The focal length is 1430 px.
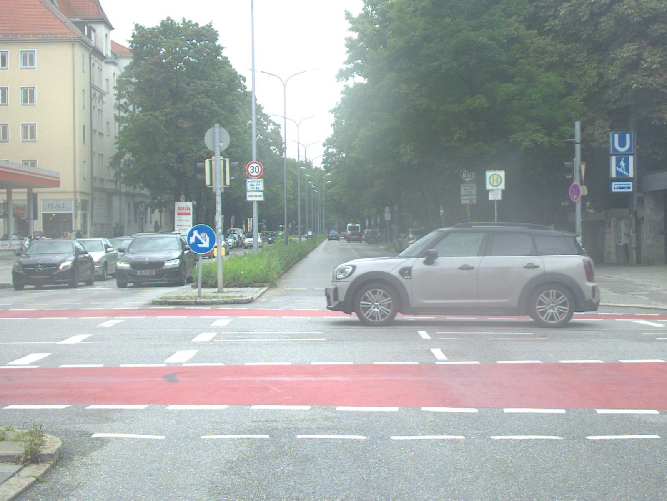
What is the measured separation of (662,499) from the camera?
8.19m

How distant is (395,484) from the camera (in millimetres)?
8600

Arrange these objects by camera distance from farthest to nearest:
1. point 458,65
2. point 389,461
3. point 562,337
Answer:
1. point 458,65
2. point 562,337
3. point 389,461

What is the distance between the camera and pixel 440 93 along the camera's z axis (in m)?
46.5

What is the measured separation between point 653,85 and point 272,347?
29.3m

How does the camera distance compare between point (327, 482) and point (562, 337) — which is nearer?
point (327, 482)

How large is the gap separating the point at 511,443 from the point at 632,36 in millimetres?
38585

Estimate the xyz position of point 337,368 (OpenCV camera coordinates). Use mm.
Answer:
(42, 1278, 15616)

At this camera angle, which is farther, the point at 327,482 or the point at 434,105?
the point at 434,105

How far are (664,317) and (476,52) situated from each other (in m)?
22.4

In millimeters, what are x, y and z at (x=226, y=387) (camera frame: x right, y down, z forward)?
(-1034, 1311, 13810)

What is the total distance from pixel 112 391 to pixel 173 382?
29.1 inches

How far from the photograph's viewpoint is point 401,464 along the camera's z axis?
9263 mm

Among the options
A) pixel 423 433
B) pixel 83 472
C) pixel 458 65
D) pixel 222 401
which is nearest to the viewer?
pixel 83 472

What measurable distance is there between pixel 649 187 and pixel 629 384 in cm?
3405

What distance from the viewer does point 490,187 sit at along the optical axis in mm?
53838

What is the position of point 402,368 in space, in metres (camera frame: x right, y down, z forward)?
(0.76, 1.28, 15.63)

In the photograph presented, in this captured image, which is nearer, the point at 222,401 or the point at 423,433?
the point at 423,433

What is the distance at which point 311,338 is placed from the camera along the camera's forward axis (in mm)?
19708

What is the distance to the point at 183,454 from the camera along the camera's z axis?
9693 mm

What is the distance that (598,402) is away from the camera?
12.6 meters

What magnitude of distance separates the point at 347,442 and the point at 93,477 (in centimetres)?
219

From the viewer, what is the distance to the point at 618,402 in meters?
12.6
